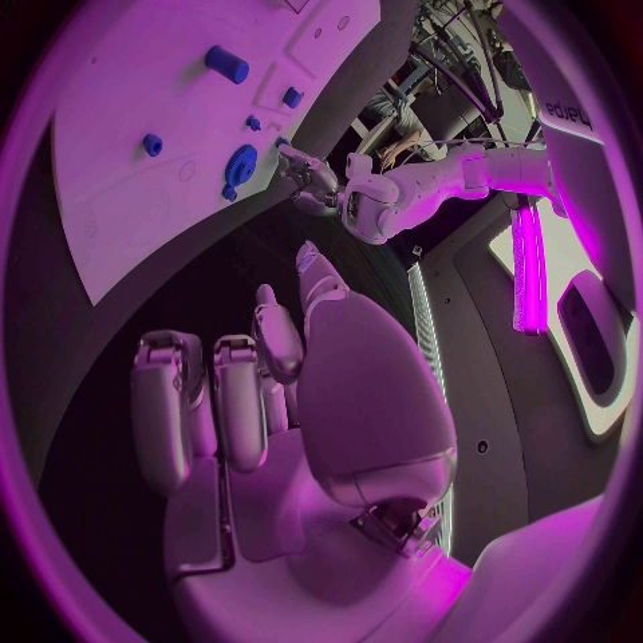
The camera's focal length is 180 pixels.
**How far is the surface at (251, 152) from me, looking through this camera?**
0.21 m

**So is the surface at (419, 291) further from the camera than 0.9 m, would you say? Reply YES or NO.**
YES

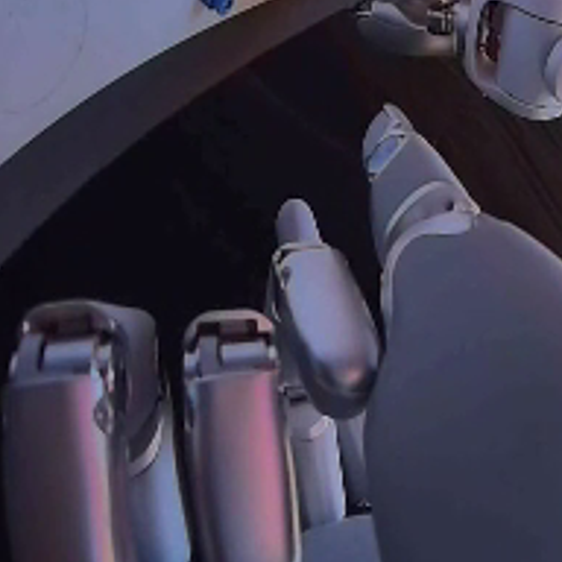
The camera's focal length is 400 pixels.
**How far is the surface at (86, 74) from me, looking through this camera?**
0.23 m

**So is the surface at (458, 86) further from the camera than 0.7 m, would you say? Reply YES or NO.**
YES

